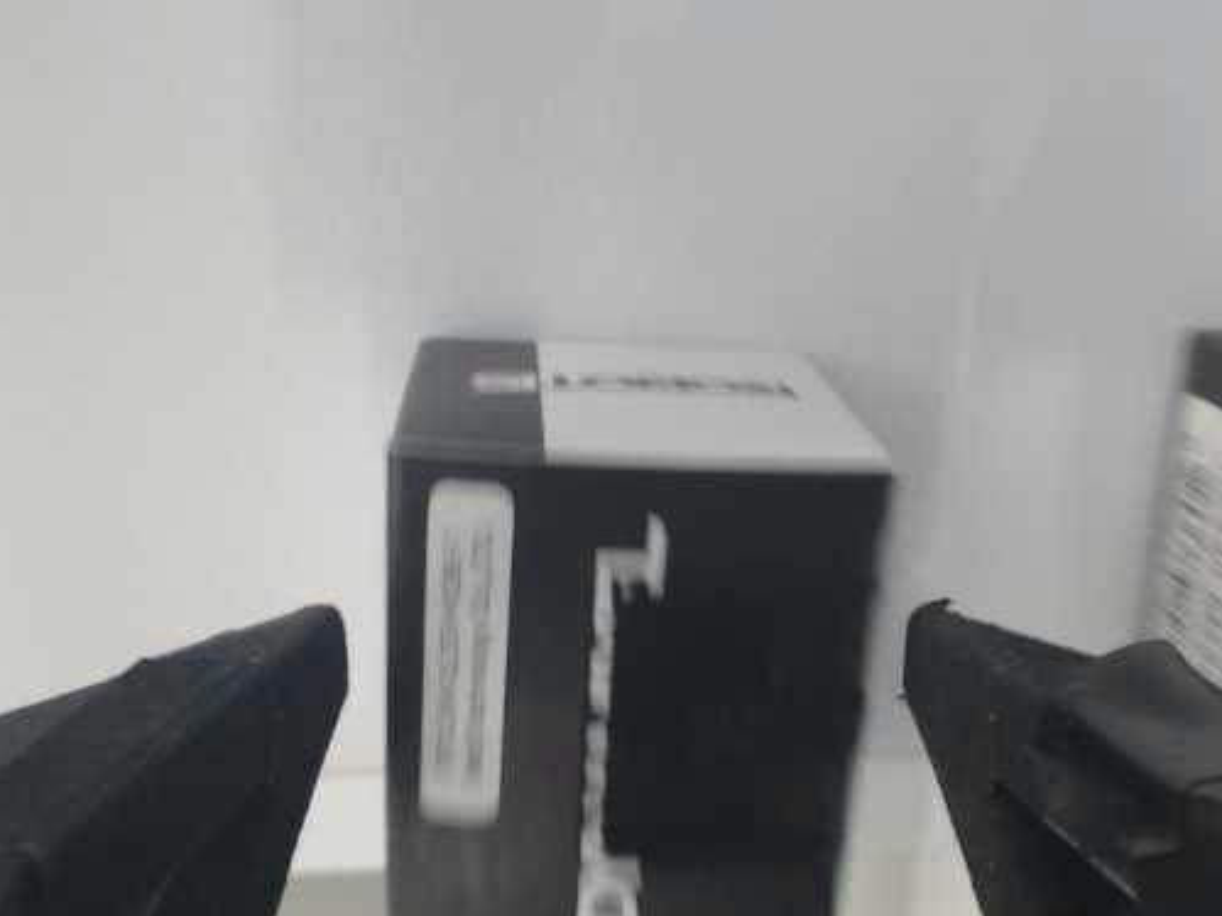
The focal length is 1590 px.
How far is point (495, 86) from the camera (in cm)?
18.6
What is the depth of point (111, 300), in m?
0.194
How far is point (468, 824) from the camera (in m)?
0.168
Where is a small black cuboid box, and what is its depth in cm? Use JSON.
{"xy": [635, 527], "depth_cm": 15.6}
